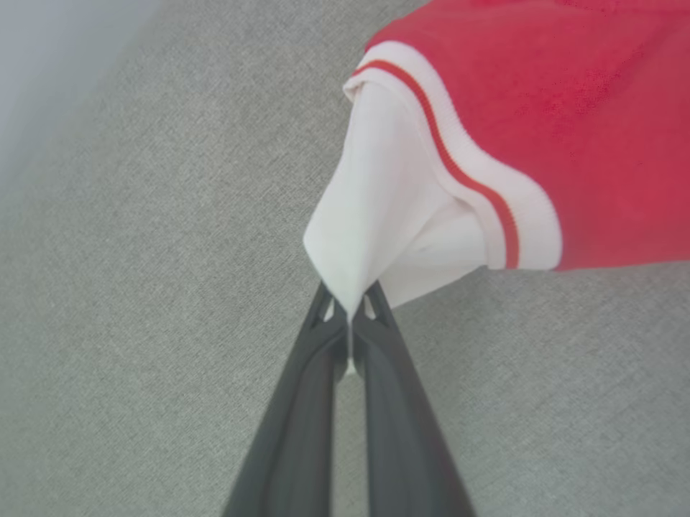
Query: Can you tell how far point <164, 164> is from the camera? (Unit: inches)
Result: 8.4 in
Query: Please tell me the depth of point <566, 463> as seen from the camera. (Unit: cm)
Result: 16.6 cm
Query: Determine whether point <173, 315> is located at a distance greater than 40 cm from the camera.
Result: no
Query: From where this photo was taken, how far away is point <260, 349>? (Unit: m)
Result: 0.196 m
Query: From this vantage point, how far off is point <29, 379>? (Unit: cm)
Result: 24.1 cm
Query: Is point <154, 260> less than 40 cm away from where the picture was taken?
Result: yes
